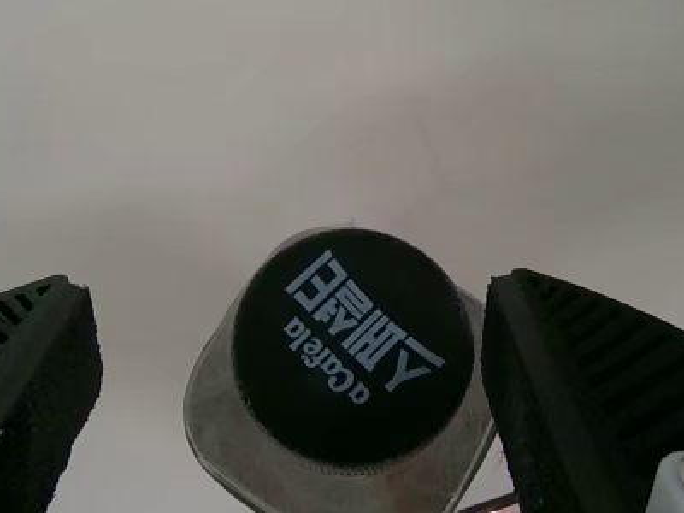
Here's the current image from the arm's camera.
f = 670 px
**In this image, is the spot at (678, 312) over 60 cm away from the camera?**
no

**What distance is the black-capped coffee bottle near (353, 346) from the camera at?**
about 10.8 cm

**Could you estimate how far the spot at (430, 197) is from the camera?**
about 29.4 cm

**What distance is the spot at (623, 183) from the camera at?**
about 29.6 cm

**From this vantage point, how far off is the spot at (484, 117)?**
about 30.7 cm

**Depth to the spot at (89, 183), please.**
about 29.7 cm

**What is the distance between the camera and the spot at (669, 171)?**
about 29.8 cm

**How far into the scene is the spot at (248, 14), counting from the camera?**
about 32.4 cm

